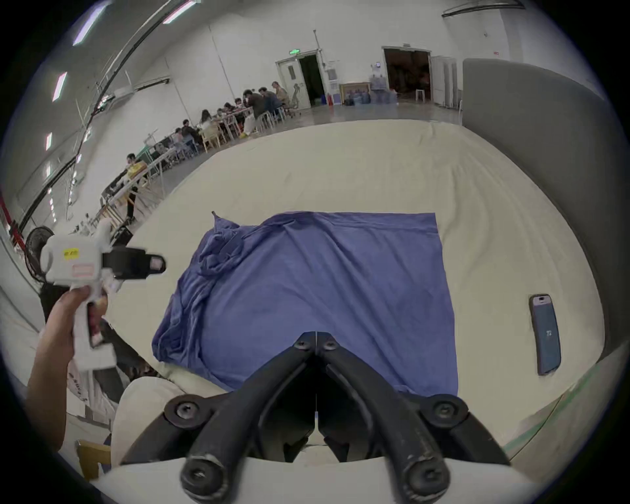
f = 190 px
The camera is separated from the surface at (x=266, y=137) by 1165 mm.
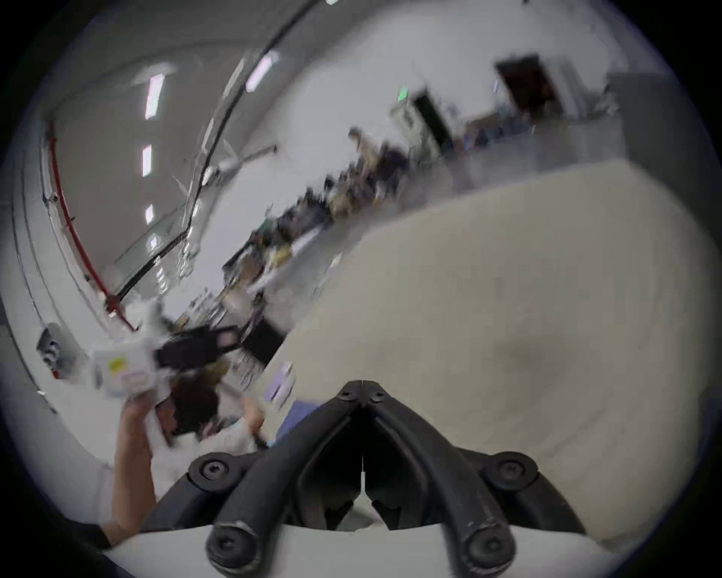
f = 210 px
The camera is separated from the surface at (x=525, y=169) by 2193 mm.
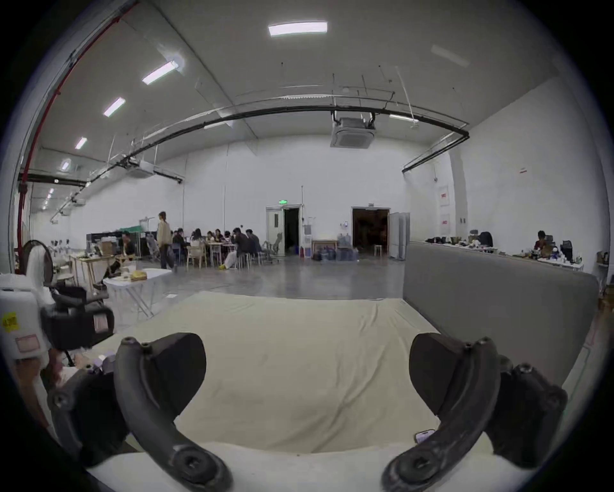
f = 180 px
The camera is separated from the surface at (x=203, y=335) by 879 mm.
